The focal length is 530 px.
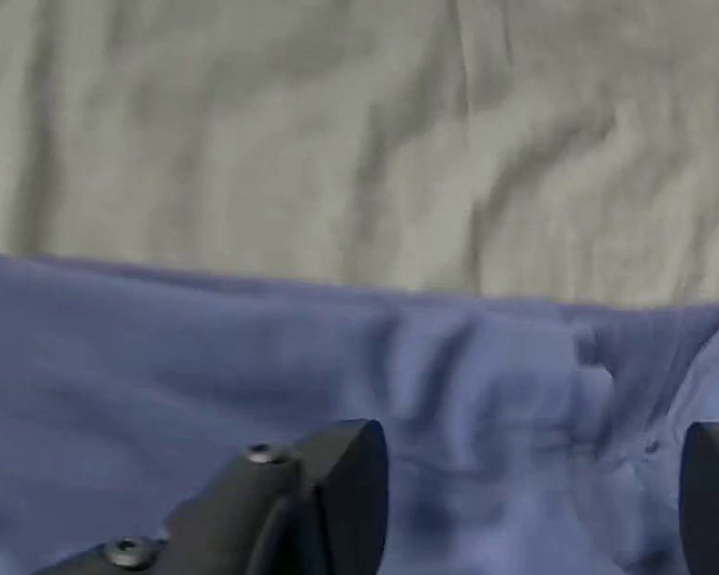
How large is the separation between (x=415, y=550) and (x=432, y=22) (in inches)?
9.57

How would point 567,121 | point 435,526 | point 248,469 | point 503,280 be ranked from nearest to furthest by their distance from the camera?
point 248,469
point 435,526
point 503,280
point 567,121

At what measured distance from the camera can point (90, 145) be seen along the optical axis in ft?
0.599

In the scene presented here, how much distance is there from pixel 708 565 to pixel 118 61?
246 millimetres

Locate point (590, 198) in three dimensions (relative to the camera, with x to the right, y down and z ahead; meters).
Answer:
(0.116, -0.044, 0.249)

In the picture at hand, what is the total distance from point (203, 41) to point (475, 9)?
157mm

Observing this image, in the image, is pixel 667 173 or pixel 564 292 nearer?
pixel 564 292

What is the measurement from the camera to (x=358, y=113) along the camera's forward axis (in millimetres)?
223

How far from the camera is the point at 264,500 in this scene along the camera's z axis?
81 mm

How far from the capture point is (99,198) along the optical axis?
0.178m

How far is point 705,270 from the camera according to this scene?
0.260m

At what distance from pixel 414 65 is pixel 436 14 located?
45 millimetres

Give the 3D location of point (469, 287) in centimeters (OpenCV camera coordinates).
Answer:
(4.3, 0.0, 21.0)

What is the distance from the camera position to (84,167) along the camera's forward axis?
0.180m

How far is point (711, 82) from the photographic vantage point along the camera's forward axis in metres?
0.344

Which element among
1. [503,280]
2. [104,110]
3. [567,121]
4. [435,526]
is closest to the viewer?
[435,526]

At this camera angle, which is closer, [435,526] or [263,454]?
[263,454]

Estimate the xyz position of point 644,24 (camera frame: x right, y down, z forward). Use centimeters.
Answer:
(21.3, -20.4, 33.5)

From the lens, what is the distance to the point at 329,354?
0.175 meters

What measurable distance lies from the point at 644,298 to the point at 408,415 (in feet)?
0.472

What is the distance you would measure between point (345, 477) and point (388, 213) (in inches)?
5.13

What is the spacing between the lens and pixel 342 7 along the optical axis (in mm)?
241

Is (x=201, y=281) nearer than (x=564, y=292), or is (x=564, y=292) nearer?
(x=201, y=281)
